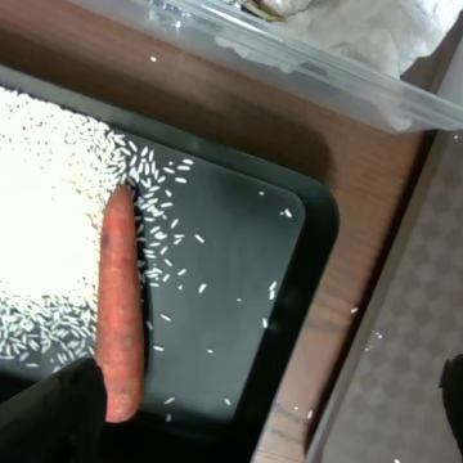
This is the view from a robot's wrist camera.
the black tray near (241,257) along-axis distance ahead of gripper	15 cm.
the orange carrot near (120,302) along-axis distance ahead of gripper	12 cm.
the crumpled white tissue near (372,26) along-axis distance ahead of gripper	17 cm.
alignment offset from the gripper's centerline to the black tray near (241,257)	Left by 2 cm, down by 5 cm.
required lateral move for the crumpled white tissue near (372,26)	Right.
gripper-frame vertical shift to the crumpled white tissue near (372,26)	Up by 7 cm.
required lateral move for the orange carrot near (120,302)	Left.
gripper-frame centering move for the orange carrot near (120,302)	Left by 8 cm, down by 6 cm.
